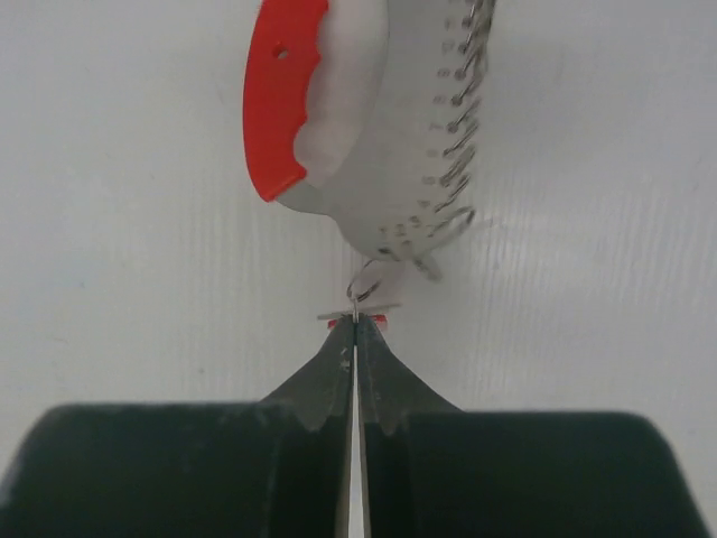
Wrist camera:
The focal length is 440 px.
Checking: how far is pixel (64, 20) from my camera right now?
about 21.2 cm
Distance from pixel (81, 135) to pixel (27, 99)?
about 3.4 cm
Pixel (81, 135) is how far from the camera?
about 22.1 cm
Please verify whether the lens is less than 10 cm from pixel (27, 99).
no
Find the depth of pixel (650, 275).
about 19.3 cm
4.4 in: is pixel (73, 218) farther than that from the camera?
yes
